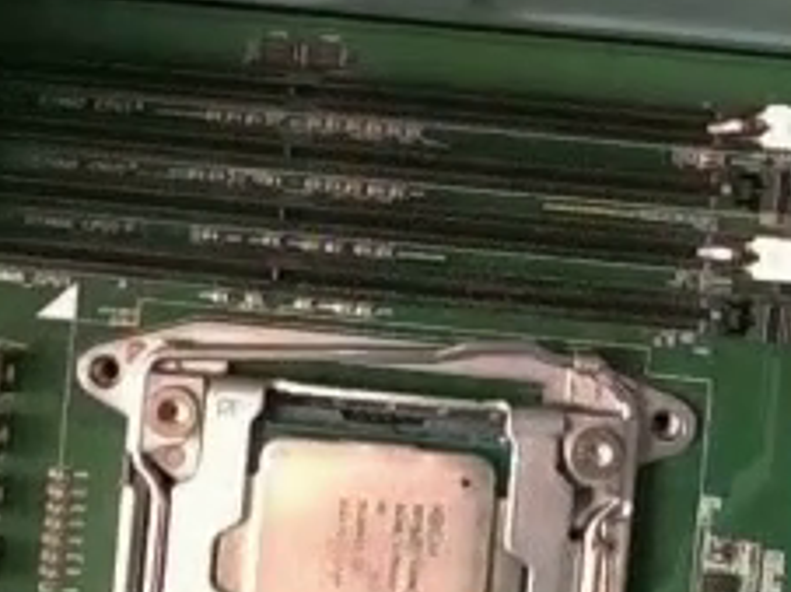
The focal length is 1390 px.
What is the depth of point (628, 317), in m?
0.228
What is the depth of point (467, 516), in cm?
22.3
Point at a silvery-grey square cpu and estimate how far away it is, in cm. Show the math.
Location: (369, 562)
Opposite edges: (231, 565), (486, 583)
Apparent size = √((486 - 231)² + (583 - 565)²) = 256 px
Physical size ≈ 4.1 cm
Depth = focal length · physical size / apparent size = 1390 · 4.1 / 256 = 22.3 cm
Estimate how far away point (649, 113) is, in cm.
23.0
